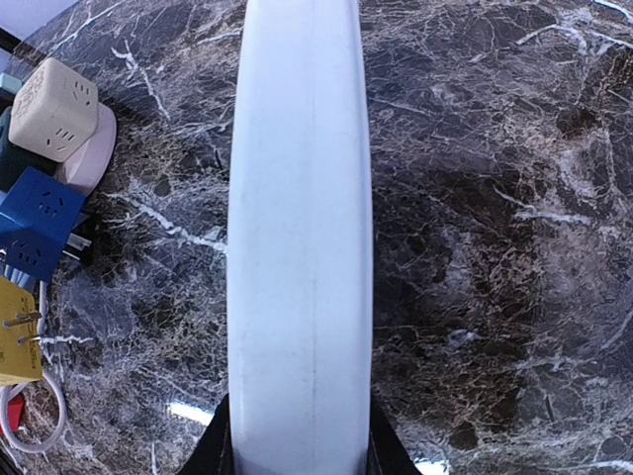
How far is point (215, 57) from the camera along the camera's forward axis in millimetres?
234

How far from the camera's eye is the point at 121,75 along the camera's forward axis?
0.895 ft

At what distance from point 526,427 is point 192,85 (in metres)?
0.317

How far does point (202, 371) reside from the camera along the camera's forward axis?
19.5 centimetres

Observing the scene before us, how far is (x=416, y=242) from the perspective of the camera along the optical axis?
0.169 m

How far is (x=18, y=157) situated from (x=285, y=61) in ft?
0.834

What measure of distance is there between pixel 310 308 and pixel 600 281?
0.171m

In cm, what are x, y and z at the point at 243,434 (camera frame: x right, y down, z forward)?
(-1.3, 4.2, 6.3)

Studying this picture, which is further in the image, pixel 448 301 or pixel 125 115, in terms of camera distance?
pixel 125 115

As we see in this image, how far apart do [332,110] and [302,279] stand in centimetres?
3.7

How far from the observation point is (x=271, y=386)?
6.4cm

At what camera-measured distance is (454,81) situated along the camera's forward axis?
0.574 ft

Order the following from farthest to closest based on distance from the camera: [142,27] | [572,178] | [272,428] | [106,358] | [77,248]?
[142,27] → [77,248] → [106,358] → [572,178] → [272,428]

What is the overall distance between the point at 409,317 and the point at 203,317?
0.122m

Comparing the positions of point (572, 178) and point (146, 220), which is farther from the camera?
point (146, 220)

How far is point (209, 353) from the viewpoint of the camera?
0.195 metres

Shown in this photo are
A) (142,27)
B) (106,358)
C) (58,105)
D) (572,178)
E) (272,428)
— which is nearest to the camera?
(272,428)

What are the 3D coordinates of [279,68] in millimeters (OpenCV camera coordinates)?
(-6, -39, 71)

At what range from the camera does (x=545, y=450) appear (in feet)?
0.416

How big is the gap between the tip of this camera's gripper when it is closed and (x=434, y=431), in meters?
0.100

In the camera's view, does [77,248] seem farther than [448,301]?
Yes

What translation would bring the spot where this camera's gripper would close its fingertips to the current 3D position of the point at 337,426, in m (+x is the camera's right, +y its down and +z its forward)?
(0.006, -0.013, -0.031)

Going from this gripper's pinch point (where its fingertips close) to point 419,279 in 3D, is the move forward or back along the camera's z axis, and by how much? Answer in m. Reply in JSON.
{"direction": "forward", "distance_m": 0.072}

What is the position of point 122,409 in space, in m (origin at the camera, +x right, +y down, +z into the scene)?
(-0.142, 0.131, 0.211)

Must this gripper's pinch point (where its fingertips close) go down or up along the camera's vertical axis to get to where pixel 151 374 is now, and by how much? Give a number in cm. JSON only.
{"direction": "down", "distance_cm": 4.3}

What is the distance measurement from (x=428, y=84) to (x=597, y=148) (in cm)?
11.1

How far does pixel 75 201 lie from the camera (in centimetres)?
22.3
